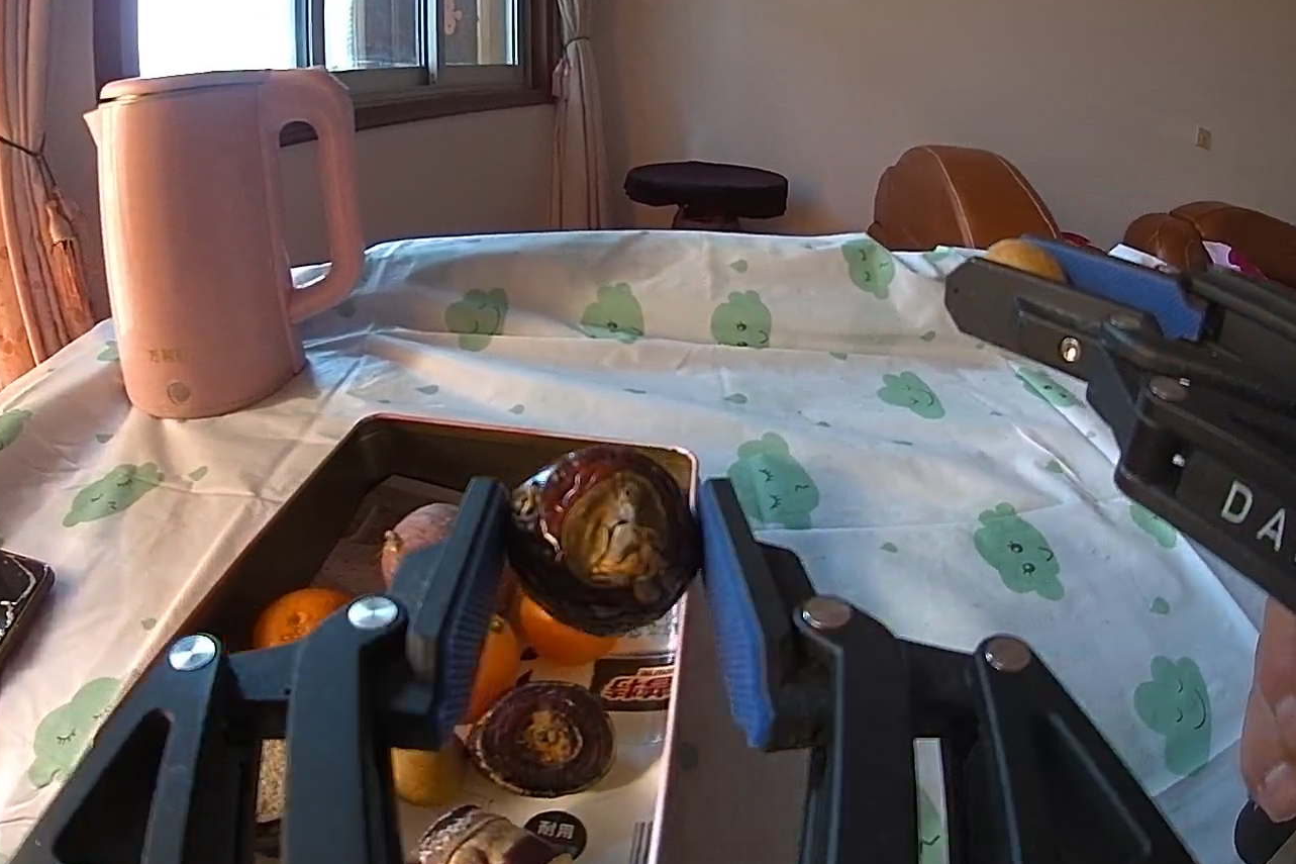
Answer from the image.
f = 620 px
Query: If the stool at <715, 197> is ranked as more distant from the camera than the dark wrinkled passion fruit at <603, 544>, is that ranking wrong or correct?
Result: correct
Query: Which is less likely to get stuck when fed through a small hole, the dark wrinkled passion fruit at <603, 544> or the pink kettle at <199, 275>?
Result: the dark wrinkled passion fruit
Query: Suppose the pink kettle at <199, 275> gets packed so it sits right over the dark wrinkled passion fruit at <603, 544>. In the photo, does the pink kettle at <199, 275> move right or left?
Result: right
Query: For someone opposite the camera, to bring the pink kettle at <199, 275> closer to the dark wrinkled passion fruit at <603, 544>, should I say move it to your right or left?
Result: left
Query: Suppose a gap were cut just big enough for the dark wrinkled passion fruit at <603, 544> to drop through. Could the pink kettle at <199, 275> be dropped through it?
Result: no
